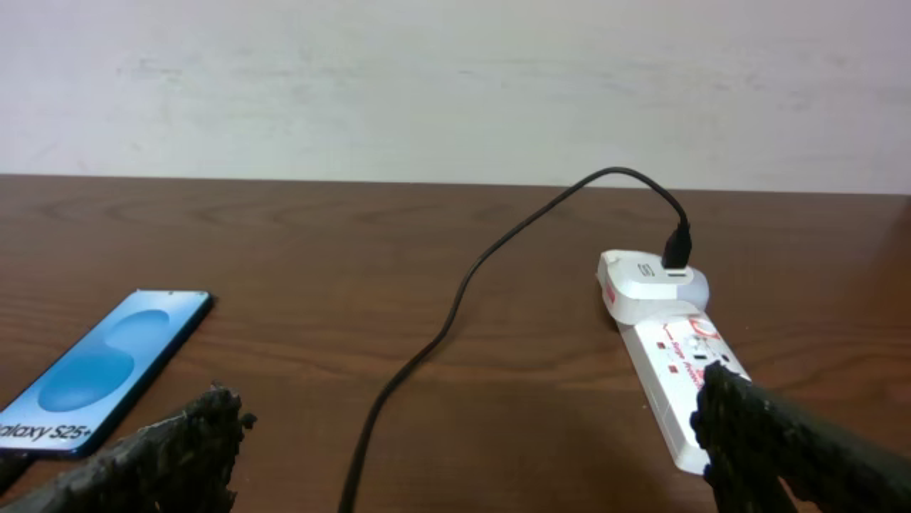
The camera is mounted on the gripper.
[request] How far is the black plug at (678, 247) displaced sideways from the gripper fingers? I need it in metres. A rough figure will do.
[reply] 0.16 m to the right
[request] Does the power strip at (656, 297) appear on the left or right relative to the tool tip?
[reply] right
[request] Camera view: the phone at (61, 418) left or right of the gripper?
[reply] left
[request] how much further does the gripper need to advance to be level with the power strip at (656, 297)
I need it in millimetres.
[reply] 210 mm
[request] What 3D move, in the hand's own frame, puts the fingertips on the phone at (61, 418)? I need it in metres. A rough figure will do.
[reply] 0.24 m to the left, 0.14 m down, 0.14 m forward
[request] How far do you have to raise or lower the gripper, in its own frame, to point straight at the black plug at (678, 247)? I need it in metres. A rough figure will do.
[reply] 0.06 m down
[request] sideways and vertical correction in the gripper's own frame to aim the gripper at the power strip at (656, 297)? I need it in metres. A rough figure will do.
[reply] 0.14 m to the right, 0.09 m down
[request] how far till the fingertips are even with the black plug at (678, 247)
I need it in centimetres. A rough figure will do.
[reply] 23 cm
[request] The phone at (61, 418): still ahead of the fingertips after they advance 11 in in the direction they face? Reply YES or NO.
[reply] NO
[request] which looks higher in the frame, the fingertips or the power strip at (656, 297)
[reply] the power strip at (656, 297)
